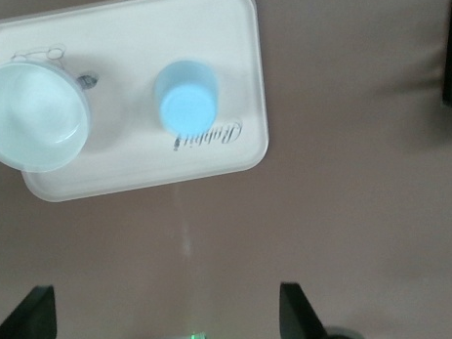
Say whether the light blue cup @ column 186, row 85 is less than 39 centimeters from the pincer tips.
Answer: yes
